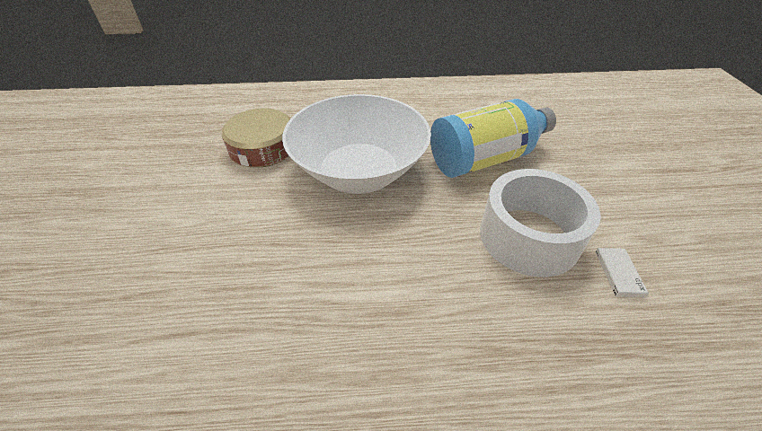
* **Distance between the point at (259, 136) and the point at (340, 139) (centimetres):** 9.8
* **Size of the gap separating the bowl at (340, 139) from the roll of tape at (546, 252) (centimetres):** 7.7
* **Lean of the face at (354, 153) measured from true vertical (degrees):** 90
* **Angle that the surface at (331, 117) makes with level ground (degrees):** 57
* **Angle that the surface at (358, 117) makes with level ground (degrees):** 56
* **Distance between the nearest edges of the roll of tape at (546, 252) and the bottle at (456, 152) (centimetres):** 4.1
